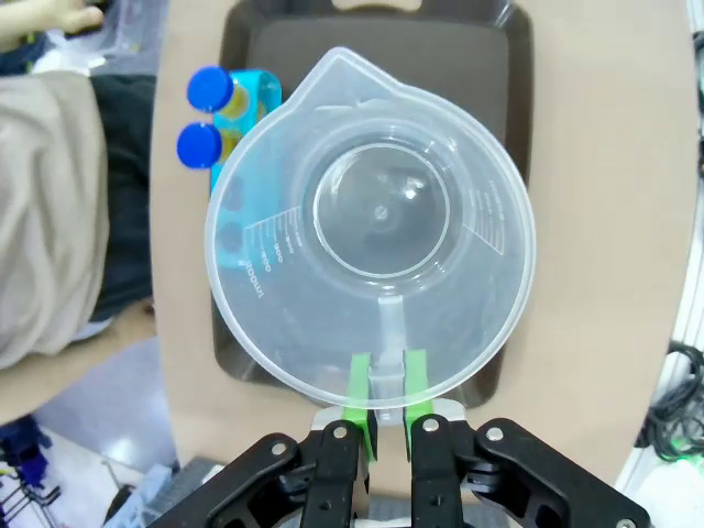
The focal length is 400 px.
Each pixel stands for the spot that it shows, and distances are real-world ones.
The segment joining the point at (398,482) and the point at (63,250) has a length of 0.473 metres.
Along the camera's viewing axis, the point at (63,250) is 0.358 metres out.
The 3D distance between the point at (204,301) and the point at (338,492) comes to 0.371 metres.
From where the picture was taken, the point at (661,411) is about 0.485 metres away.
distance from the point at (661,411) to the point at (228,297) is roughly 0.691 metres
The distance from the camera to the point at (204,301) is 0.415 metres.
